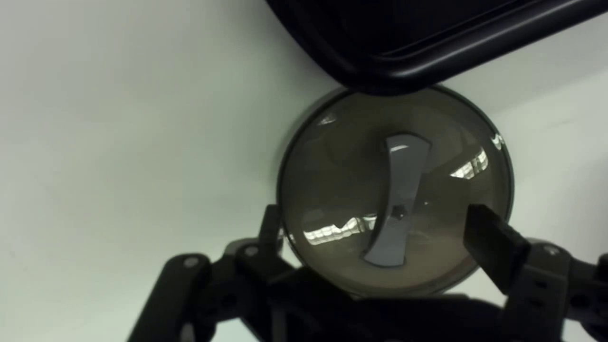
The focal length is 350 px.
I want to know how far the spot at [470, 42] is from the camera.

Close to 4.9in.

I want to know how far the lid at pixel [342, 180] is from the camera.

Close to 6.7in.

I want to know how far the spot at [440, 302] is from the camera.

Close to 3.7in.

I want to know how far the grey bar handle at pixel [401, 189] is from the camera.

Close to 6.4in.

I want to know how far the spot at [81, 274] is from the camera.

Close to 7.6in.

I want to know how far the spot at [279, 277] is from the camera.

Close to 3.7in.

